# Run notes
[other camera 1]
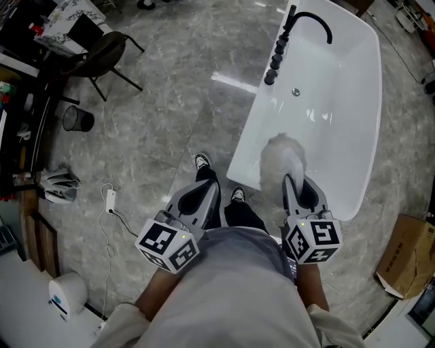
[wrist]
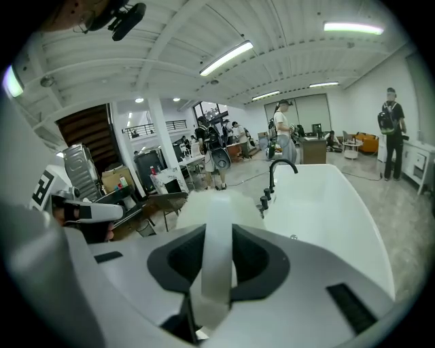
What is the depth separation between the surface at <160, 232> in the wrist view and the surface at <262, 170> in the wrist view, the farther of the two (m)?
Roughly 1.3m
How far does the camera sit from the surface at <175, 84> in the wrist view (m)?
Roughly 2.1m
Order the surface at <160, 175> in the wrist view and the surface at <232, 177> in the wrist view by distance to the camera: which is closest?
The surface at <160, 175> in the wrist view
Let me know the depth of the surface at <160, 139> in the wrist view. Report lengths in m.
Roughly 2.1m
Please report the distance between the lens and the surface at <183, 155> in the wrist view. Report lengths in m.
Roughly 2.8m
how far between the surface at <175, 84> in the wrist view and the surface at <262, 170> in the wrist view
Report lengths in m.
Roughly 3.3m
